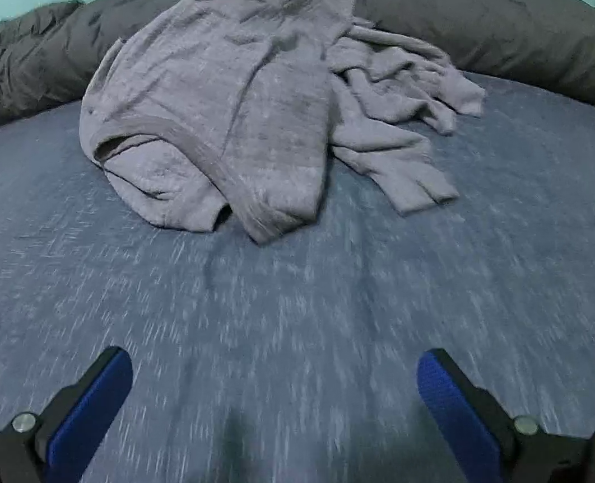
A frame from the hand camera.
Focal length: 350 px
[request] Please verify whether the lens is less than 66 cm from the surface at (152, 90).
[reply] yes
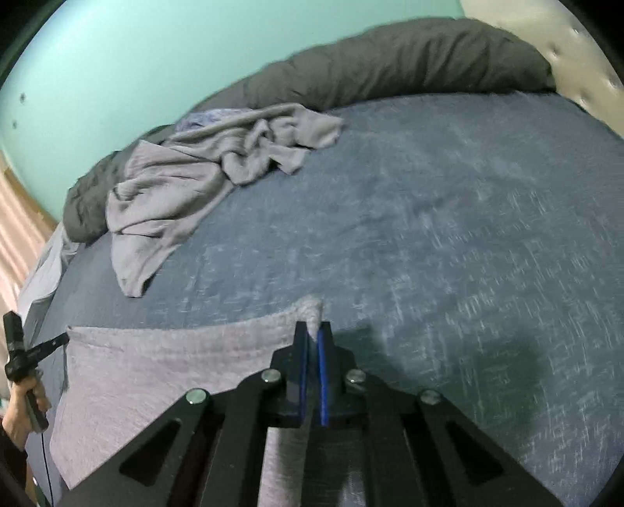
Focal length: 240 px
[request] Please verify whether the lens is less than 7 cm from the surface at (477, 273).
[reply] no
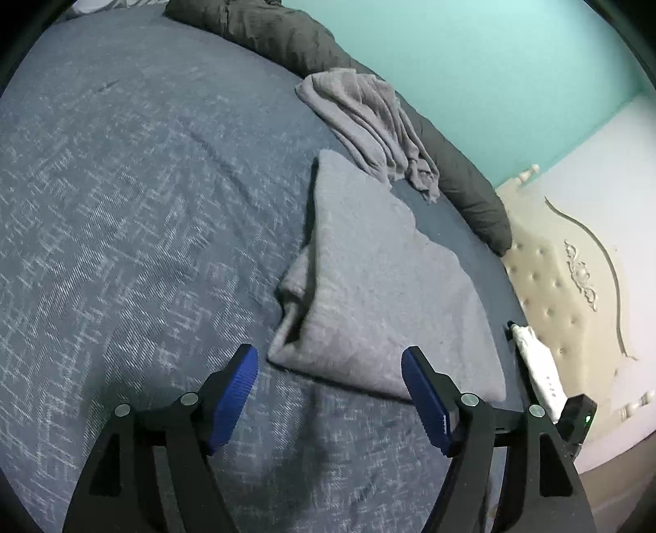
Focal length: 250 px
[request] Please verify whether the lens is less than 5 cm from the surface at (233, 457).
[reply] no
